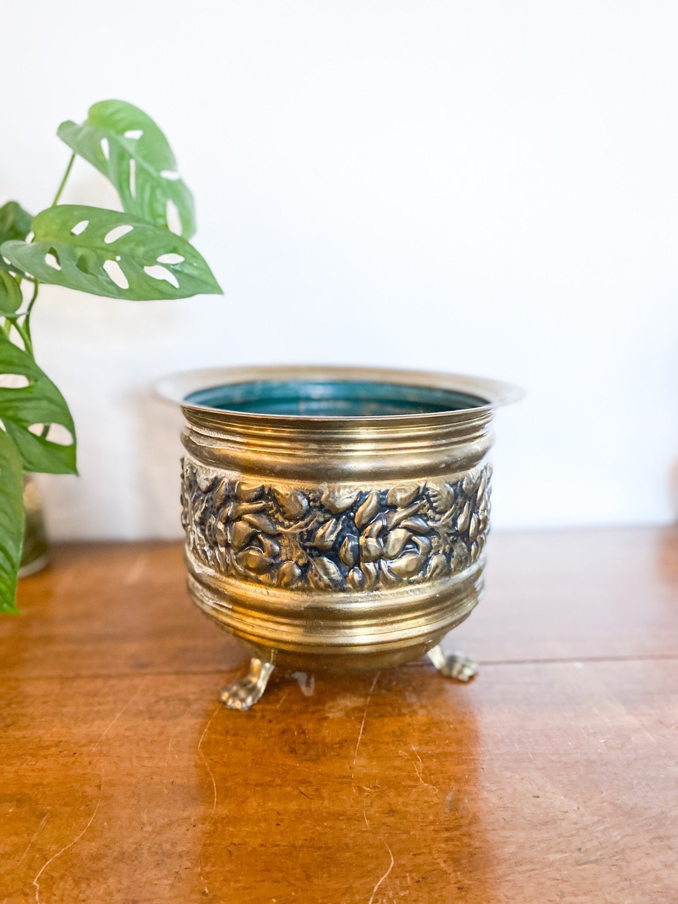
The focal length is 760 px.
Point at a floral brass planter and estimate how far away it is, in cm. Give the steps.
Position in the image: (336, 511)
Edges: (201, 372), (475, 668)
Apparent size = sqrt((475 - 201)^2 + (668 - 372)^2) = 403 px
Actual size ≈ 21.1 cm
Depth = focal length * actual size / apparent size = 760 * 21.1 / 403 = 39.8 cm
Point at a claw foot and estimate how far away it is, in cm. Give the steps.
Position in the image: (247, 686)
Edges: (227, 708), (270, 663)
Apparent size = sqrt((270 - 227)^2 + (708 - 663)^2) = 62 px
Actual size ≈ 3.6 cm
Depth = focal length * actual size / apparent size = 760 * 3.6 / 62 = 44.1 cm
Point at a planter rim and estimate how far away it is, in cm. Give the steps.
Position in the image: (334, 372)
Edges: (156, 386), (521, 394)
Apparent size = sqrt((521 - 156)^2 + (394 - 386)^2) = 365 px
Actual size ≈ 24.9 cm
Depth = focal length * actual size / apparent size = 760 * 24.9 / 365 = 51.8 cm
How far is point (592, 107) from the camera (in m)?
0.596
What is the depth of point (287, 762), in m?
0.395
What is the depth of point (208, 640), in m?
0.507
